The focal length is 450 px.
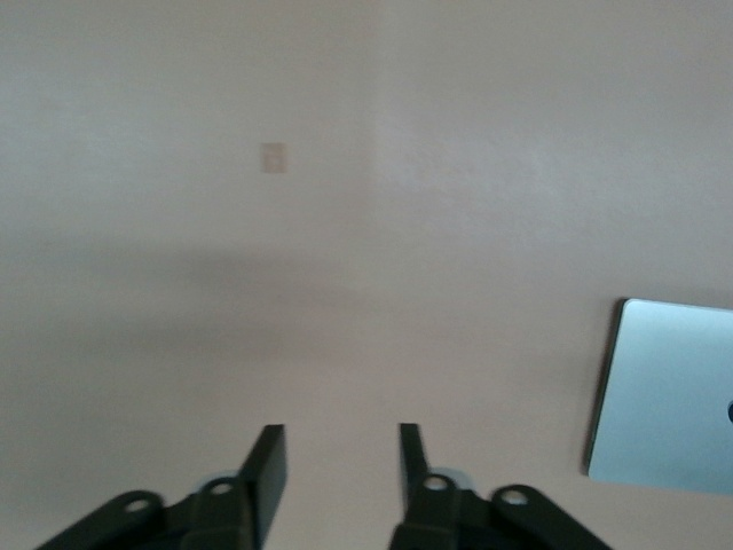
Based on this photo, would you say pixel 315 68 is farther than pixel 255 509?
Yes

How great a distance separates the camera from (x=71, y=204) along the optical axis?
45.0 cm

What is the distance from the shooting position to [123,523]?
0.329 ft

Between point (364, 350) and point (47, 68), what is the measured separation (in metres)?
0.421

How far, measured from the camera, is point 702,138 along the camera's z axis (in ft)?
1.475

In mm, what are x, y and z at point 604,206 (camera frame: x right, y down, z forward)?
(243, -76, 459)

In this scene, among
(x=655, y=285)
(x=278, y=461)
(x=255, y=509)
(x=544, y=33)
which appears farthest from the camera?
(x=655, y=285)

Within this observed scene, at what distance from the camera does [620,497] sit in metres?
0.509

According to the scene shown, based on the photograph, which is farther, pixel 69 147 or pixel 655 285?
pixel 655 285

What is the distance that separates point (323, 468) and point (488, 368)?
0.706 ft

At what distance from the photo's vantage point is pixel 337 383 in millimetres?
483

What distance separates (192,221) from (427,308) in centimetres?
26.0

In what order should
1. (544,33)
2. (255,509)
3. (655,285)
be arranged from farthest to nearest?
(655,285) > (544,33) > (255,509)

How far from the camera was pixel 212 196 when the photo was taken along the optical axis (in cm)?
45.1

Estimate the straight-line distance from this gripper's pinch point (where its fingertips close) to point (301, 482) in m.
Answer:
0.381

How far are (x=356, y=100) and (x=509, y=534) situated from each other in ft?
1.364

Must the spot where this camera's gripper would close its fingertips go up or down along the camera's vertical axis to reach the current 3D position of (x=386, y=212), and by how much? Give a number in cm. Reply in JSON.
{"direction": "up", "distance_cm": 13.1}

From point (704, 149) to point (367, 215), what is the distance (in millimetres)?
354

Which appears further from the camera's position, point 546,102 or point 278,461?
point 546,102

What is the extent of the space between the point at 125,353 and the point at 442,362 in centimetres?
34.2

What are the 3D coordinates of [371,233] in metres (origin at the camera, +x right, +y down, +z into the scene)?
(0.002, -0.048, 0.459)

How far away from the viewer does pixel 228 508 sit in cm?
10.7

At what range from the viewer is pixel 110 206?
0.451 m

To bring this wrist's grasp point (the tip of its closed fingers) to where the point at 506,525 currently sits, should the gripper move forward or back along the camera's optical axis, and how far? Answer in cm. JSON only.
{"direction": "back", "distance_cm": 6.4}

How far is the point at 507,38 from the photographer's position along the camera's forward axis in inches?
17.04

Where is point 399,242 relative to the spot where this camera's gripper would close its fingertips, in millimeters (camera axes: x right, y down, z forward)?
(40, -101, 297)

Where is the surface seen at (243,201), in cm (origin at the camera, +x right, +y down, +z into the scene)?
(-12.9, -8.0, 45.2)
